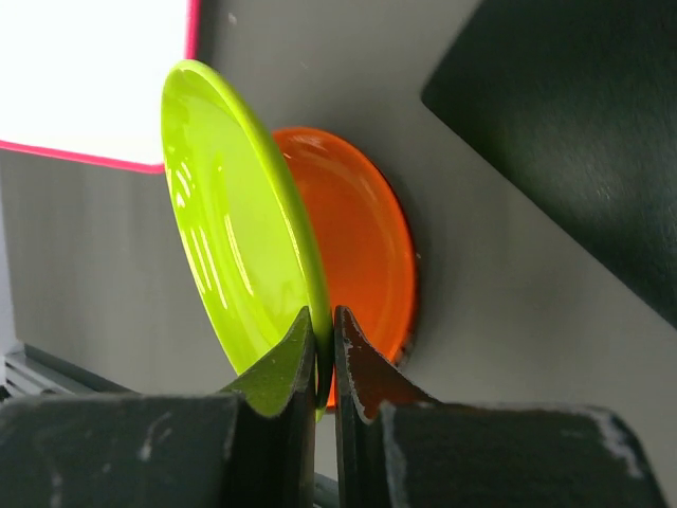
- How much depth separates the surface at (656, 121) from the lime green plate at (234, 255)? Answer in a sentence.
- The gap is 7.3 centimetres.
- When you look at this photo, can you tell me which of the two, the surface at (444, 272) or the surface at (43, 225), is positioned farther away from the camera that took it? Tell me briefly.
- Looks like the surface at (43, 225).
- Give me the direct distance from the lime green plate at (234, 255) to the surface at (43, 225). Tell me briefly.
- About 46.2 centimetres, straight-line.
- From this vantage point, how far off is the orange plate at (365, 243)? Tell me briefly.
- Depth: 20.8 centimetres.
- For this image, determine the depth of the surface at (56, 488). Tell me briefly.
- 2.9 centimetres or so.
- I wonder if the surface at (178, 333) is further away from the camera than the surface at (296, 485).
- yes
